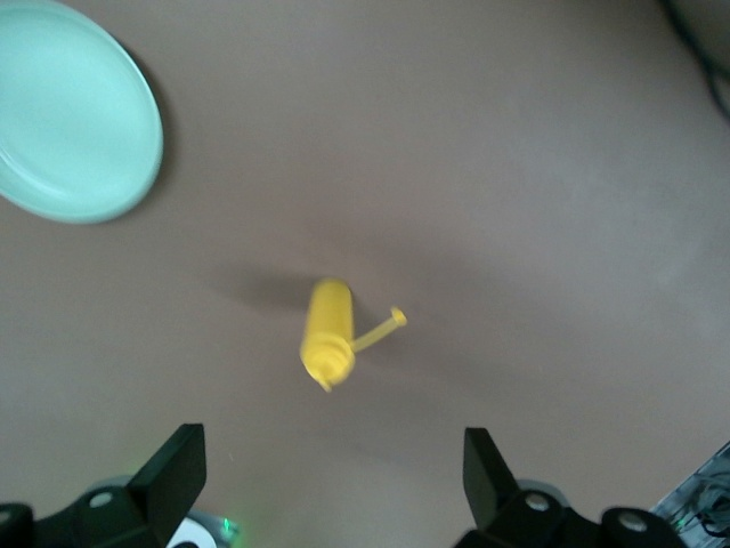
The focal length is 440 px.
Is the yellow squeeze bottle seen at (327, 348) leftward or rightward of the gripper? In the photo, the yellow squeeze bottle seen at (327, 348) is found to the left of the gripper.
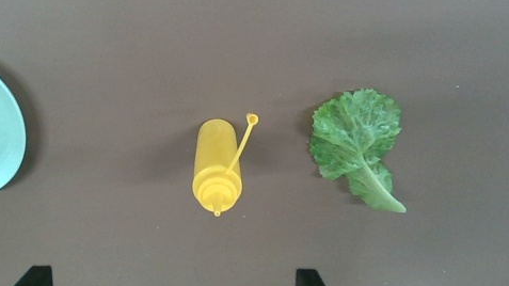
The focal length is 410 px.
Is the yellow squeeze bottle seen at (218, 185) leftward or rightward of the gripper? In the photo, the yellow squeeze bottle seen at (218, 185) is found to the right of the gripper.
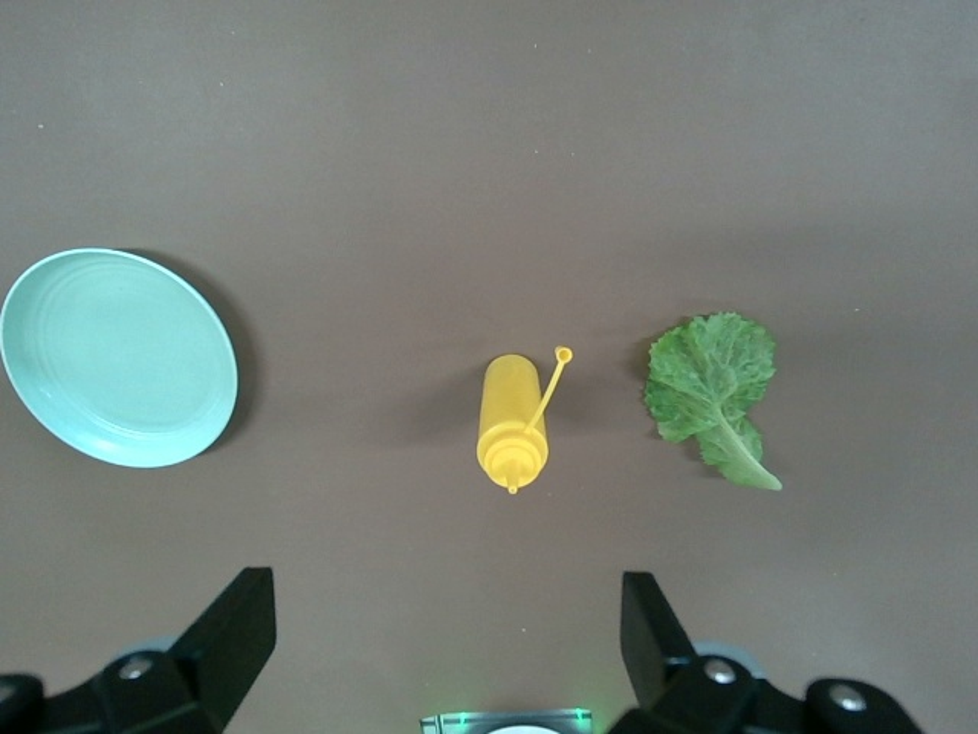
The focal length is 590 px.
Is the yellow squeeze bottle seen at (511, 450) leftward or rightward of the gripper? In the photo, the yellow squeeze bottle seen at (511, 450) is found to the right of the gripper.
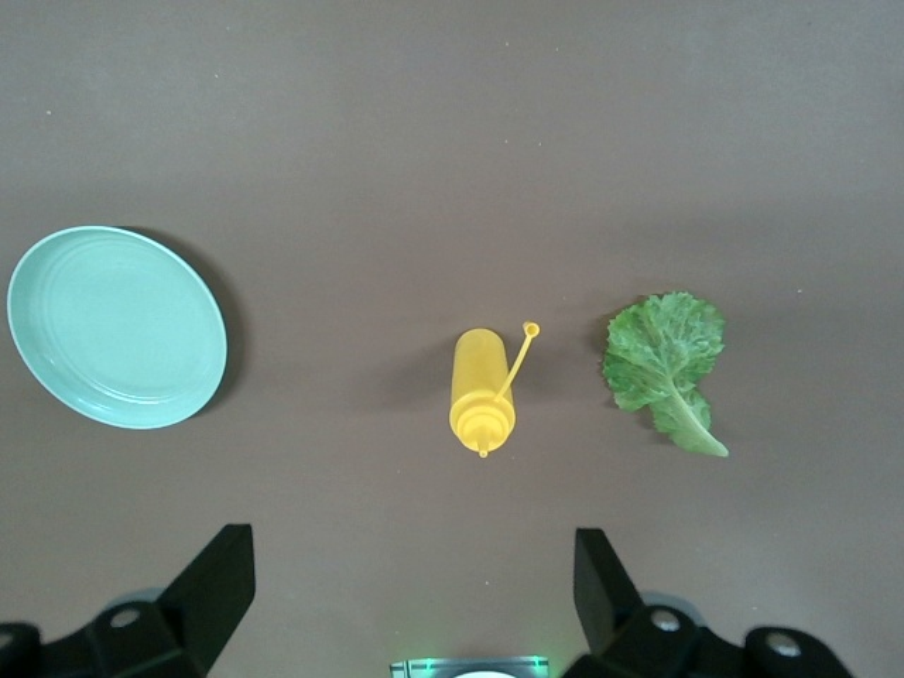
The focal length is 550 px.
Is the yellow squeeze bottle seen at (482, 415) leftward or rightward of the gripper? In the photo, the yellow squeeze bottle seen at (482, 415) is found to the right of the gripper.
